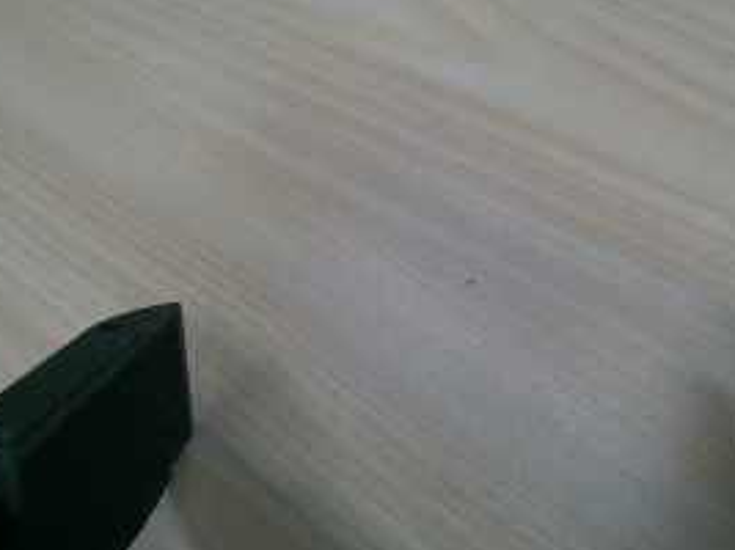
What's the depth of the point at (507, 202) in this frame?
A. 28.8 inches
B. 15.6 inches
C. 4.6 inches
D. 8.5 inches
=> C
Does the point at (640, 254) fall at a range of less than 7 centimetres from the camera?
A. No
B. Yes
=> A
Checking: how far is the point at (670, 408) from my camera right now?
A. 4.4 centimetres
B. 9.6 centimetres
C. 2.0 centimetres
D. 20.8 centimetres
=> B
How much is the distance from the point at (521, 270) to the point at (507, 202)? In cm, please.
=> 1.6 centimetres
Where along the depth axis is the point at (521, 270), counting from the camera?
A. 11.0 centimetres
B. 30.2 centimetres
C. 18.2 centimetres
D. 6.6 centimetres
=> A
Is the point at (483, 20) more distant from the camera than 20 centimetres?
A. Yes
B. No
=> B
